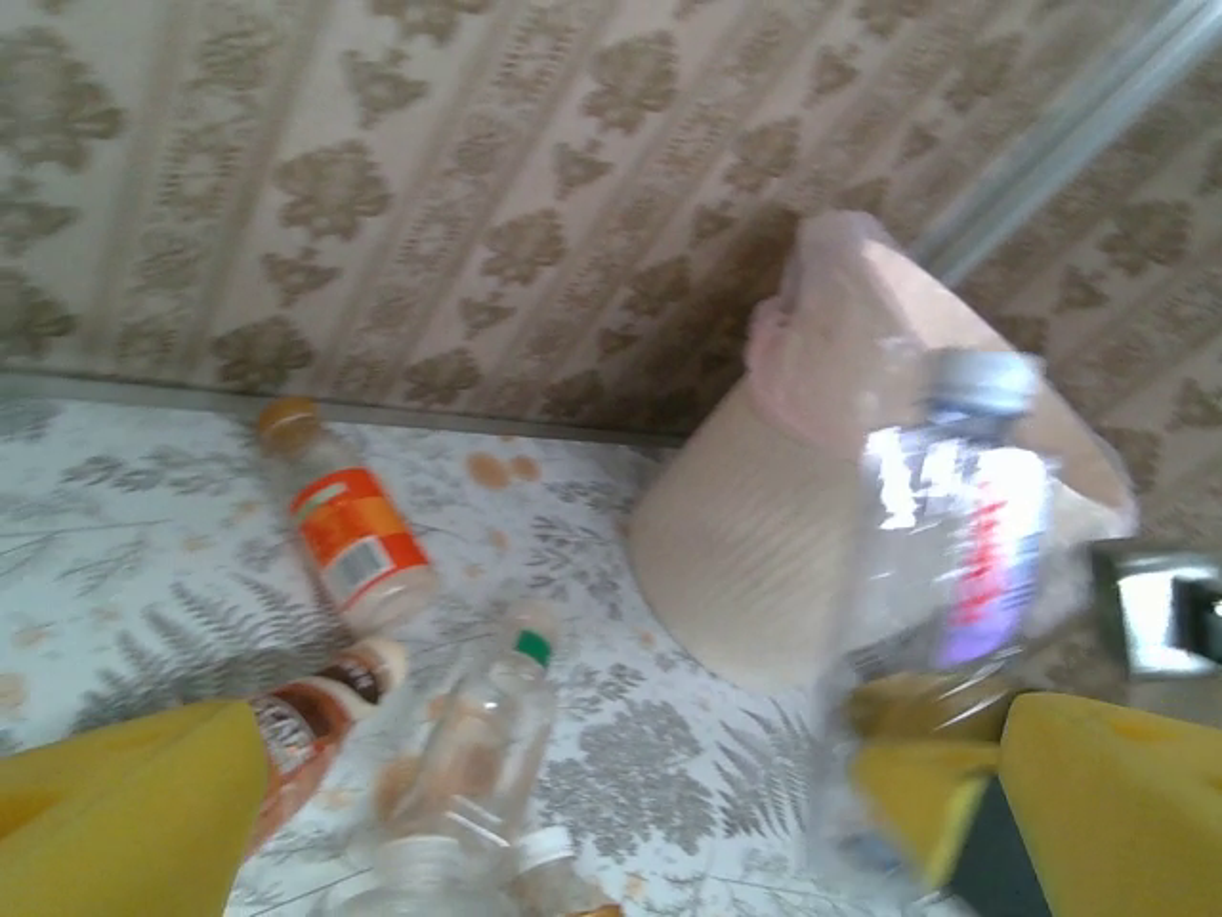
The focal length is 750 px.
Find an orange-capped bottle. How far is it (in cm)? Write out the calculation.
Pixel: (379, 577)
Edges: (300, 535), (381, 485)
Apparent span = sqrt((381 - 300)^2 + (535 - 485)^2) = 95 px
Actual span ≈ 5.3 cm
Depth = focal length * actual span / apparent span = 750 * 5.3 / 95 = 41.8 cm
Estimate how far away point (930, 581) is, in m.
0.238
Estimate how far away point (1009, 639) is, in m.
0.233
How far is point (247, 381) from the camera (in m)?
0.523
